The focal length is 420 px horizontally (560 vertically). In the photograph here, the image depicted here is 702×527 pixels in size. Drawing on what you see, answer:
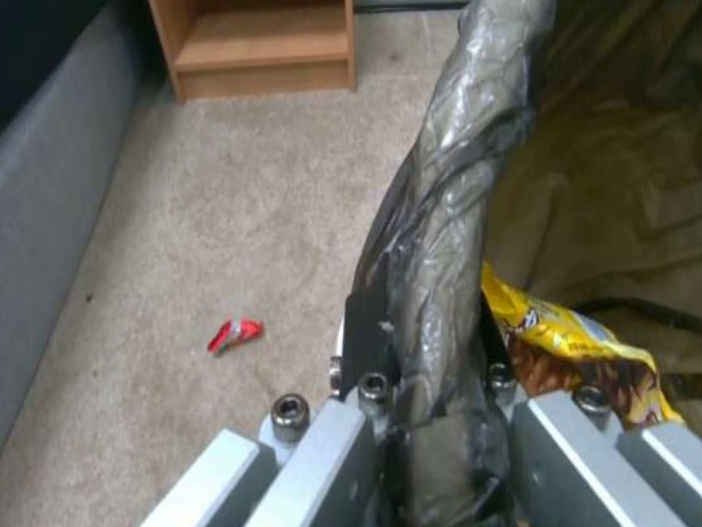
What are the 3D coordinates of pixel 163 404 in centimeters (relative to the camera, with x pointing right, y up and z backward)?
(-24.0, -13.6, -53.8)

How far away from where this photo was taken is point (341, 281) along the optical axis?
0.641 m

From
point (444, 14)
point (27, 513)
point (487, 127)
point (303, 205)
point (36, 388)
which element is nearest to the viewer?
point (487, 127)

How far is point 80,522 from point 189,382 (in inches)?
6.32

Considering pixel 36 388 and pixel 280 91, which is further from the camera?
pixel 280 91

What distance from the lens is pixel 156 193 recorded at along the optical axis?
770 millimetres

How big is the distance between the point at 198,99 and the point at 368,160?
1.343 feet

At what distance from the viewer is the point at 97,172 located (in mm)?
747

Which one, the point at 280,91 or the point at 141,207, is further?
the point at 280,91

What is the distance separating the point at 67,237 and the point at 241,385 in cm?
33.7

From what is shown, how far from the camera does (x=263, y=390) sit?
544 mm

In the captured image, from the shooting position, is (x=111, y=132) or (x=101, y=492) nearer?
(x=101, y=492)

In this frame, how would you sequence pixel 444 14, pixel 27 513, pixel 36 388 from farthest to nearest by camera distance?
pixel 444 14 → pixel 36 388 → pixel 27 513

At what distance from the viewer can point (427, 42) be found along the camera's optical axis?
41.27 inches

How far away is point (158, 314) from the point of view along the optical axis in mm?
617

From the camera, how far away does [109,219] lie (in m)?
0.736

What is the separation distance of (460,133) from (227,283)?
0.573 m

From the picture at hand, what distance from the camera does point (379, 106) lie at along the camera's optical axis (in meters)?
0.899

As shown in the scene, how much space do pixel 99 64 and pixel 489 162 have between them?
2.775ft

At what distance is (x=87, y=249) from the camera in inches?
27.39

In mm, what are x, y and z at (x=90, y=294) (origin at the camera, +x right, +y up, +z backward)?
(-395, -36, -642)

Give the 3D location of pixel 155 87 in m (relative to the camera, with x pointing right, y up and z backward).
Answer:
(-0.444, 0.300, -0.974)

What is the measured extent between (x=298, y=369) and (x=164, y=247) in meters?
0.297
